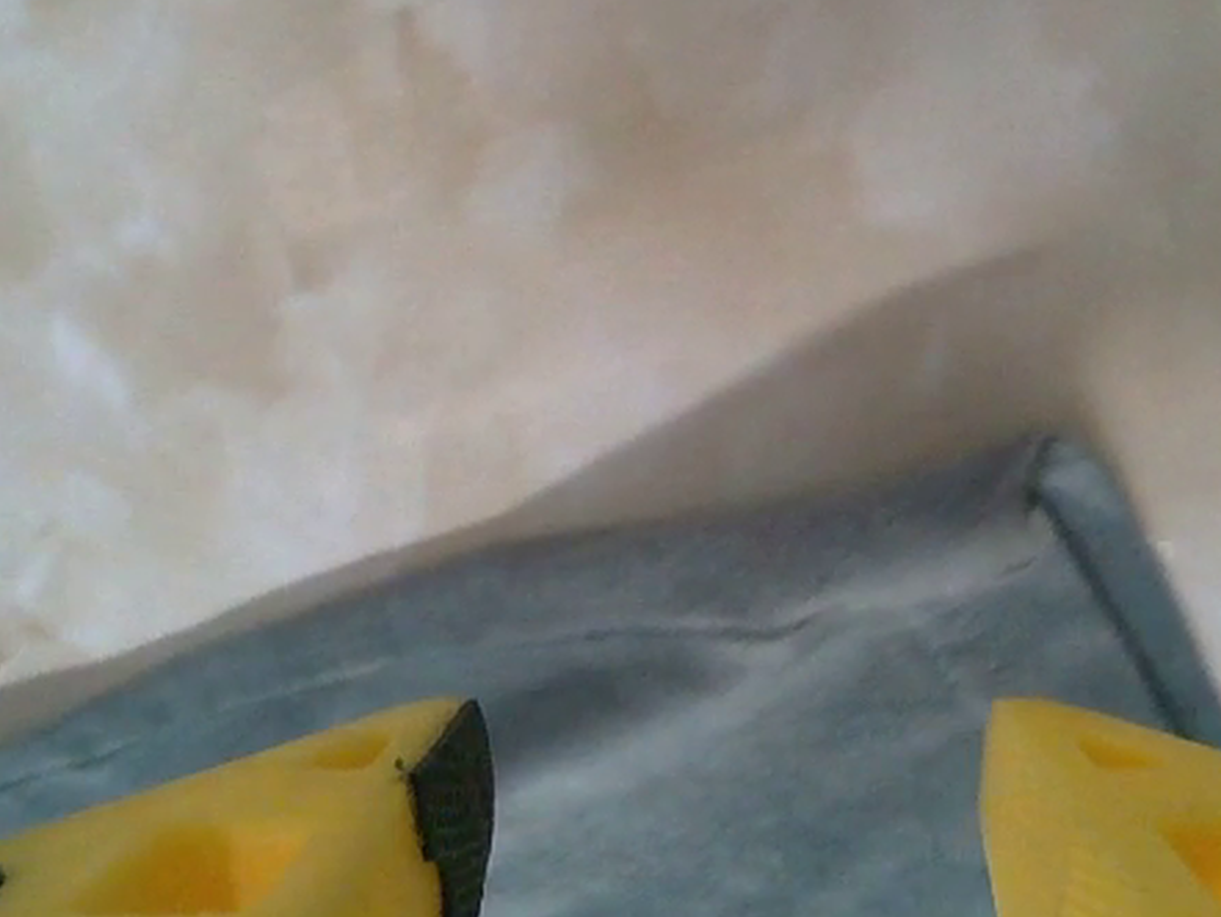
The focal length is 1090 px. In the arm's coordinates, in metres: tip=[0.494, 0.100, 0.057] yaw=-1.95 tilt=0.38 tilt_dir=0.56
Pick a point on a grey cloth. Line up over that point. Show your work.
Grey cloth: pixel (736, 705)
Where the gripper would land: (842, 550)
Error right in the picture ≈ -0.014 m
Error up in the picture ≈ -0.025 m
Picture right, in the arm's axes = (cos(yaw), sin(yaw)) = (cos(-1.95), sin(-1.95)) = (-0.370, -0.929)
Picture up, in the arm's axes = (-sin(yaw), cos(yaw)) = (0.929, -0.370)
Move = error right × picture right + error up × picture up = -0.014 × (-0.370, -0.929) + (-0.025) × (0.929, -0.370) = (-0.018, 0.022) m
New position = tip + move = (0.494, 0.100) + (-0.018, 0.022) = (0.476, 0.122) m
Distance to move = √((-0.018)² + 0.022²) = 0.028 m
Lined up before moving (within 0.02 m)? 0.028 ≥ 0.02, so no
